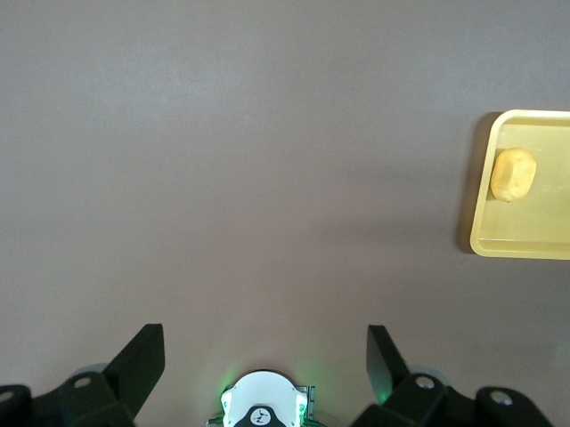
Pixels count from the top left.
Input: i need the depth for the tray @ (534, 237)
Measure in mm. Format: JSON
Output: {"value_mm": 642}
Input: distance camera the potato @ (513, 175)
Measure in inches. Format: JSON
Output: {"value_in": 23.0}
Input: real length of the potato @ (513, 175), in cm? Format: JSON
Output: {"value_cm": 9.2}
